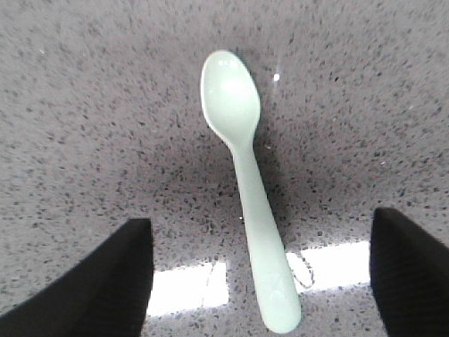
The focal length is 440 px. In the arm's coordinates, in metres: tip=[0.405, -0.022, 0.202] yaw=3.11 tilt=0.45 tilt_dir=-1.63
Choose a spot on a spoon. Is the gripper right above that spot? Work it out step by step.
Spoon: at (228, 94)
Going straight down, the gripper lands at: (250, 203)
Error right in the image ≈ -0.014 m
Error up in the image ≈ 0.061 m
Image right, in the arm's axes = (cos(yaw), sin(yaw)) = (cos(3.11), sin(3.11)) = (-1.000, 0.032)
Image up, in the arm's axes = (-sin(yaw), cos(yaw)) = (-0.032, -1.000)
Move = error right * image right + error up * image up = -0.014 * (-1.000, 0.032) + 0.061 * (-0.032, -1.000) = (0.012, -0.061) m
Goal = tip + move = (0.405, -0.022) + (0.012, -0.061) = (0.417, -0.083) m
Distance to move = sqrt(0.012^2 + (-0.061)^2) = 0.062 m
Lined up (within 0.02 m)? 0.062 >= 0.02, so no
